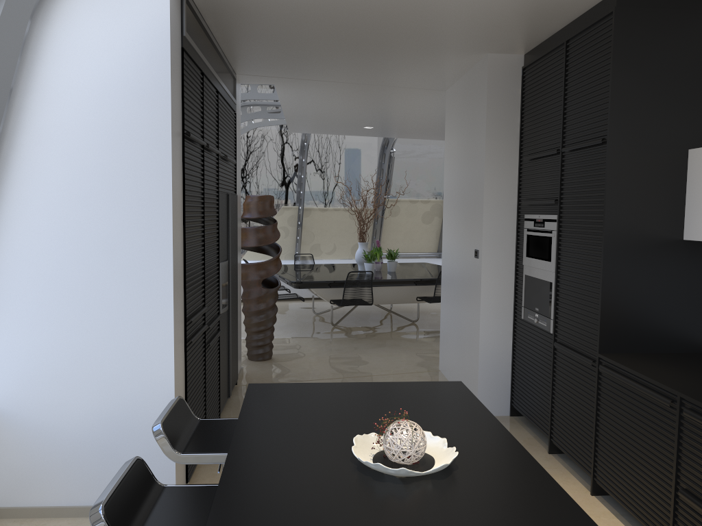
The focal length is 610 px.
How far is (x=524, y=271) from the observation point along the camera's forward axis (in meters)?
4.70

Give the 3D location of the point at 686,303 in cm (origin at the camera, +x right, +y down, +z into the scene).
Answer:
(195, 24, 354)

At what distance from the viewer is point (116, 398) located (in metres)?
3.24

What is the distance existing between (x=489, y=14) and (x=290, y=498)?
127 inches

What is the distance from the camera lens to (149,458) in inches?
129

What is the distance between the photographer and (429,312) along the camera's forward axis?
1012 cm

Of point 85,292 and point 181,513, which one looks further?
point 85,292

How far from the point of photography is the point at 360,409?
2474mm

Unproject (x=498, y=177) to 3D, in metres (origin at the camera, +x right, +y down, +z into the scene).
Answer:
(1.17, -0.68, 4.82)

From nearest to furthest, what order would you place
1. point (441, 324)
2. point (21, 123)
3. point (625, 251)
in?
1. point (21, 123)
2. point (625, 251)
3. point (441, 324)

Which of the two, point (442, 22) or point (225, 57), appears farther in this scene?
point (225, 57)

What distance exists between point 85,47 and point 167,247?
1.09 metres

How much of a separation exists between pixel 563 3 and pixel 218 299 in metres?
3.09

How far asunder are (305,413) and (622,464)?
6.25 ft

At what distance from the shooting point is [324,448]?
2054 millimetres

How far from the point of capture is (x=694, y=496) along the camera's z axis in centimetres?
268

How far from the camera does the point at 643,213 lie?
3.47m

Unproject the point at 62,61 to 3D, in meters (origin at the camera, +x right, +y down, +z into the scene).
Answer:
(-1.46, -1.02, 3.08)

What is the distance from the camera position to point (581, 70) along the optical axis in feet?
12.3

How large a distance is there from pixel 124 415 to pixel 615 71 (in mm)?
3285

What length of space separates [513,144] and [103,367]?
3392mm

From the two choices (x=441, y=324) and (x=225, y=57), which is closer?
(x=225, y=57)

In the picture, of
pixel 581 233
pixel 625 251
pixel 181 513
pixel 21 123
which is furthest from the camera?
pixel 581 233
